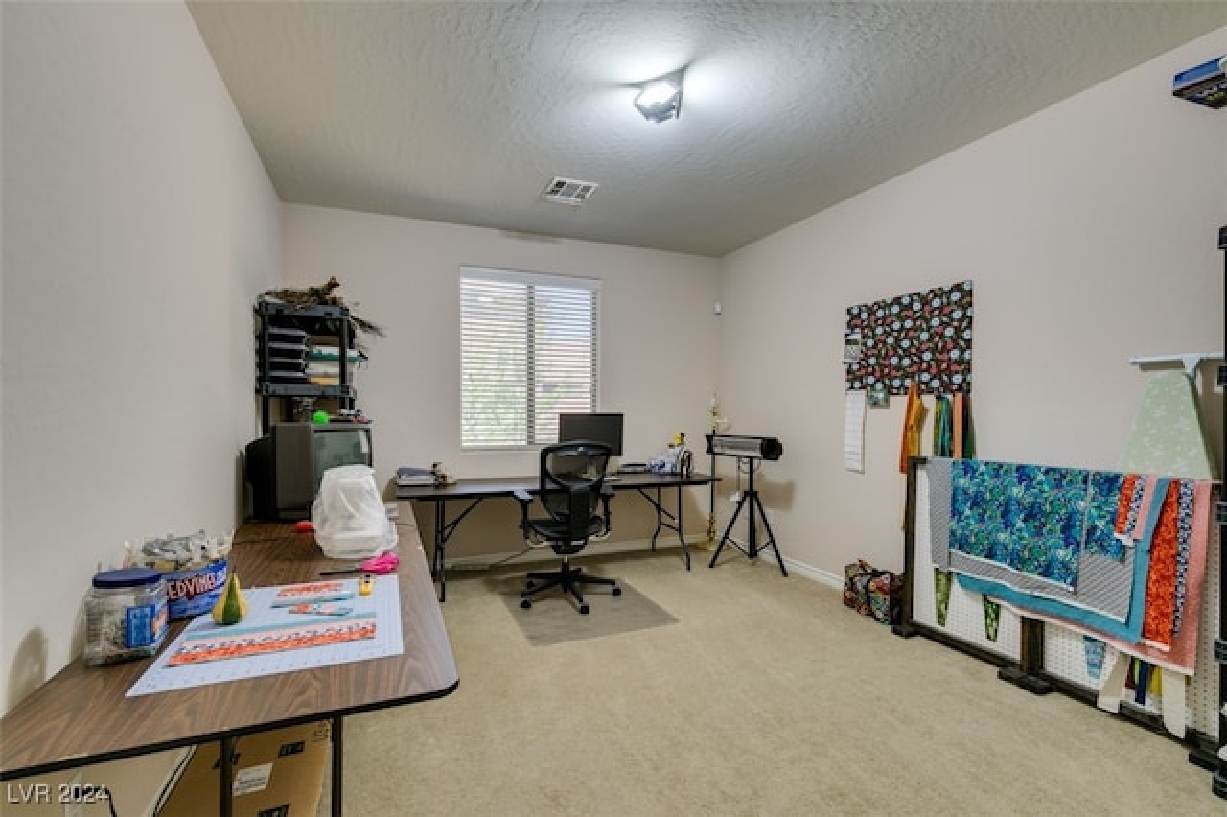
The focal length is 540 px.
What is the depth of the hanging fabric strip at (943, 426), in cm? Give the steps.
Edges: (945, 395), (942, 457)
True size ~ 34.4 cm
Size in the image = sqrt((945 - 942)**2 + (457 - 395)**2) = 62 px
Distance = focal length * true size / size in the image = 540 * 34.4 / 62 = 299.6 cm
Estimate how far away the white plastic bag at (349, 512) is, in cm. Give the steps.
Edges: (354, 464), (354, 560)
True size ~ 33.1 cm
Size in the image = 560 - 464 = 96 px
Distance = focal length * true size / size in the image = 540 * 33.1 / 96 = 186.2 cm
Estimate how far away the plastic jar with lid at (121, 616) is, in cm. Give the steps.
Edges: (126, 567), (126, 660)
True size ~ 18.6 cm
Size in the image = 660 - 567 = 93 px
Distance = focal length * true size / size in the image = 540 * 18.6 / 93 = 108.0 cm
